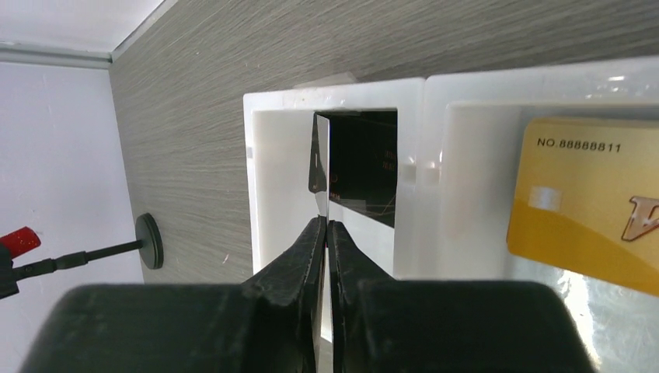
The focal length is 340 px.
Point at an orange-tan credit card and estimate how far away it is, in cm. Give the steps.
Position in the image: (584, 217)
Opposite edges: (582, 273), (589, 119)
Span in the image = √((589 - 582)² + (273 - 119)²) = 154 px
Actual span ≈ 5.6 cm
Distance from the camera = focal length · actual span / span in the image = 340 · 5.6 / 154 = 12.4 cm
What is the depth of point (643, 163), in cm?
10.5
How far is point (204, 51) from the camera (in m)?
0.38
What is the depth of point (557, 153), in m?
0.12
